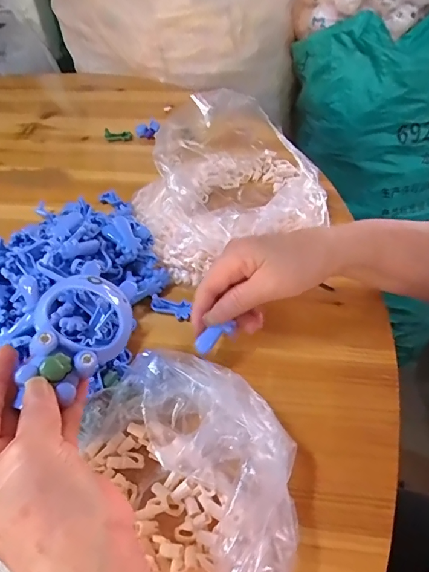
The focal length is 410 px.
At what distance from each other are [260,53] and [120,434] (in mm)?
706

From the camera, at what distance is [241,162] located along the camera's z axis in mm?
509

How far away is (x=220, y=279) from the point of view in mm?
308

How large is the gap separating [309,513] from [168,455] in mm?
98

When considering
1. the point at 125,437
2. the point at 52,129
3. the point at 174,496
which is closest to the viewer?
the point at 174,496

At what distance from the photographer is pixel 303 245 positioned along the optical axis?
299 millimetres

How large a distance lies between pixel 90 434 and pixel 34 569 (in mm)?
129

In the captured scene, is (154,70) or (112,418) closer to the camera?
(112,418)

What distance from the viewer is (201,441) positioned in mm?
276

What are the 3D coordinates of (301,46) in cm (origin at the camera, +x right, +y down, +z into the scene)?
(16.0, -44.2, 74.7)

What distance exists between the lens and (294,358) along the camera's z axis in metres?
0.332

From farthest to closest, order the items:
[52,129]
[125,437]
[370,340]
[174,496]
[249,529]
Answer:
[52,129]
[370,340]
[125,437]
[174,496]
[249,529]

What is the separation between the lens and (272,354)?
1.107ft

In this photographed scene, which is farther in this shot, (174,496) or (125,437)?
(125,437)

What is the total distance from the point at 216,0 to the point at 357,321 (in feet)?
2.031

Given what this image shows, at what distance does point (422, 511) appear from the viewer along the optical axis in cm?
42.6

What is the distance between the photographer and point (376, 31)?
65.5 centimetres

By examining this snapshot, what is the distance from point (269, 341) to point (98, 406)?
0.482 ft

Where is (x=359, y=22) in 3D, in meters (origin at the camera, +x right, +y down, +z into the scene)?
(0.233, -0.423, 0.651)

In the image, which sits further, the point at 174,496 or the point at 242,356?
the point at 242,356

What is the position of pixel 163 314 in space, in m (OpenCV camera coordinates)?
(-0.047, 0.026, 0.370)

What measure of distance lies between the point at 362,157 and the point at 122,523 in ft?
2.415

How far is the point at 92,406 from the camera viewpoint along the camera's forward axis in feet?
0.969
